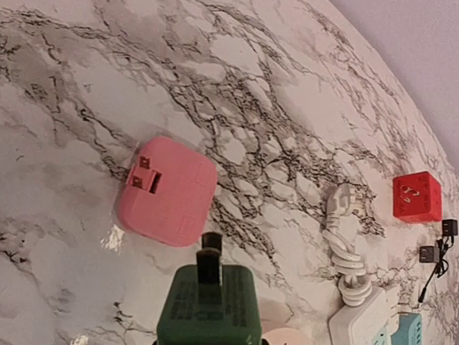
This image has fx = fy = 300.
Thinking about the green plug, would the pink adapter need to go farther away from the camera or closer to the camera to end up in the same spot? Answer: Closer
Looking at the gripper camera image, is the pink adapter wider than 30 mm? Answer: Yes
The green plug doesn't move. Which direction in the frame, up or down, does the pink adapter have to travel to reach it? Answer: Down
